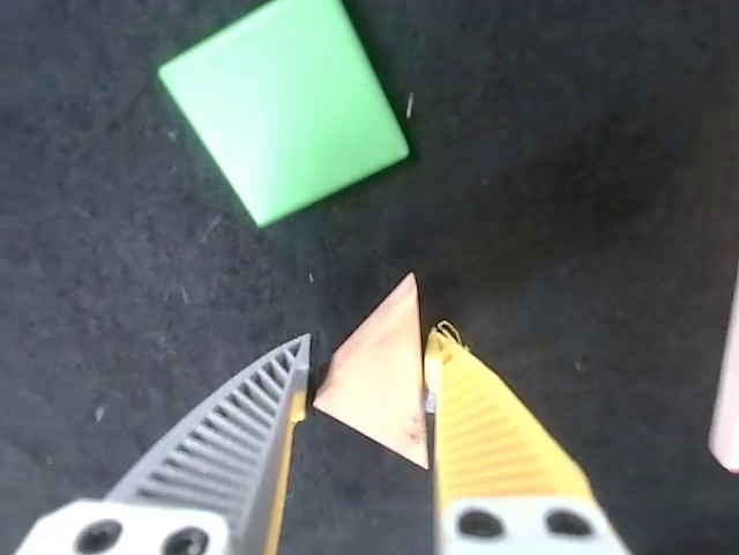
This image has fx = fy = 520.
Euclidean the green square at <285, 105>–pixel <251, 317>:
5 cm
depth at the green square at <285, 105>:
11 cm
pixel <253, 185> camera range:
11 cm
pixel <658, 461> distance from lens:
15 cm
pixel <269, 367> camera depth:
12 cm
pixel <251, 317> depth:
13 cm
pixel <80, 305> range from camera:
13 cm
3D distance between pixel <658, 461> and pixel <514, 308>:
7 cm
